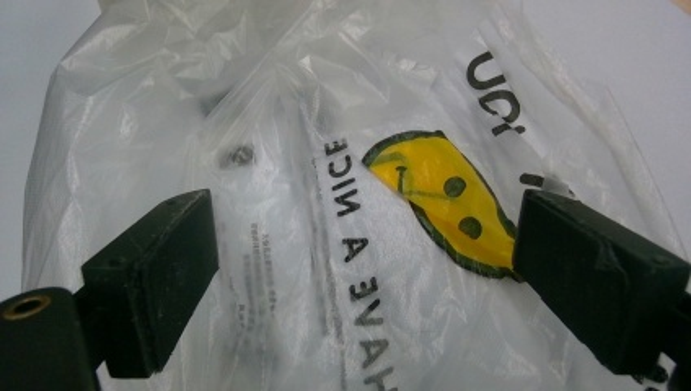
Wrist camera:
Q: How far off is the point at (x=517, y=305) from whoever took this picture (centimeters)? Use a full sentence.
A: The depth of the point at (x=517, y=305) is 16.9 centimeters.
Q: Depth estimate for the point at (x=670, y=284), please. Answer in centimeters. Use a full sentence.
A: From the viewpoint of this photo, the point at (x=670, y=284) is 6.2 centimeters away.
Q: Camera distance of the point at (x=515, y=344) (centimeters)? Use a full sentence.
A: The distance from the camera to the point at (x=515, y=344) is 16.1 centimeters.
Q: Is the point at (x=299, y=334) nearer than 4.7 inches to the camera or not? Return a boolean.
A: false
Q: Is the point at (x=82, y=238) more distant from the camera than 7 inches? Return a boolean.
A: false
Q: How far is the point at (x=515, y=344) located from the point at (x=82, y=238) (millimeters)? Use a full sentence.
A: Measured in 3D, the distance from the point at (x=515, y=344) to the point at (x=82, y=238) is 185 millimeters.
